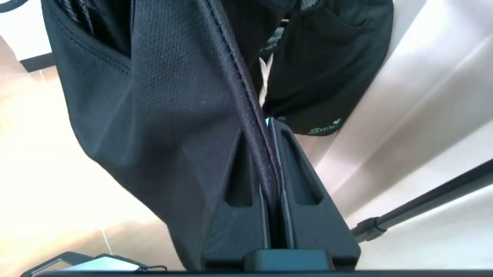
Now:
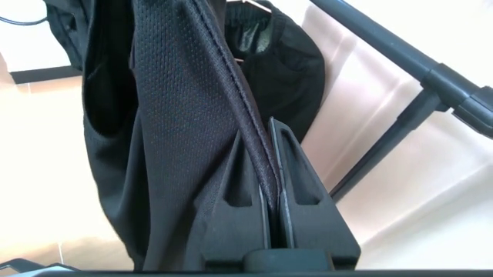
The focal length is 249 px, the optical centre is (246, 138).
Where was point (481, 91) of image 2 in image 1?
out of view
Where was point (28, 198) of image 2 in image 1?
[65, 189]
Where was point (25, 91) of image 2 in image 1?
[39, 79]
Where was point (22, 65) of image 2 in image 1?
[30, 50]
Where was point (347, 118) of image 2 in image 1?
[416, 80]
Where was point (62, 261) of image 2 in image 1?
[110, 249]
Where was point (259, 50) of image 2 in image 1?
[307, 4]
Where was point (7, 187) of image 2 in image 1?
[43, 179]
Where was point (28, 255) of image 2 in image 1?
[76, 244]
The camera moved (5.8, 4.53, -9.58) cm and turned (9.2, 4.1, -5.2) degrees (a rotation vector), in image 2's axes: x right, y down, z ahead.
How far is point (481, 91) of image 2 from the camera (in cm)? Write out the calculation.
In image 1: out of view, so can't triangulate
Estimated depth ≈ 20.8 cm
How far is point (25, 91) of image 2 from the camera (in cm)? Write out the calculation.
In image 1: (39, 79)
Lens distortion: small
Corrected for the turn = (39, 79) rotated by (-9.2, -4.1, 5.2) degrees = (19, 98)
Shift in y = 98 − 91 = 7 px, too small to triangulate
Estimated depth ≈ 138.1 cm
